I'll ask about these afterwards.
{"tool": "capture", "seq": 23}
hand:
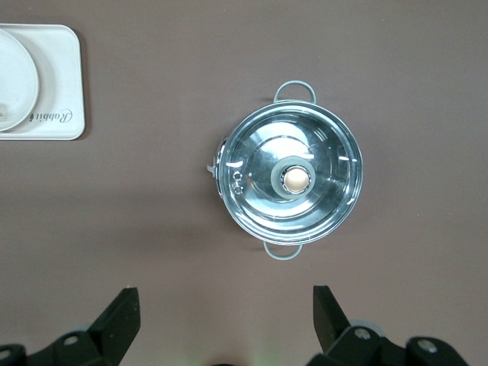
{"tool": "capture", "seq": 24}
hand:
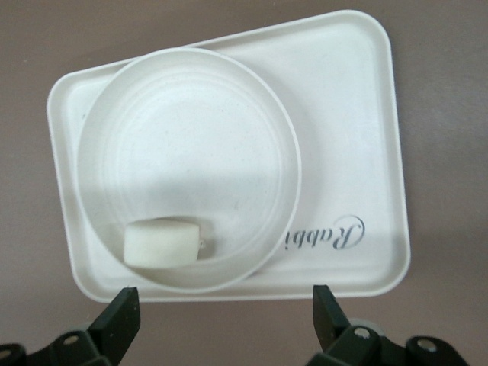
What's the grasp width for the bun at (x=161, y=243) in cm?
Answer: About 4.4 cm.
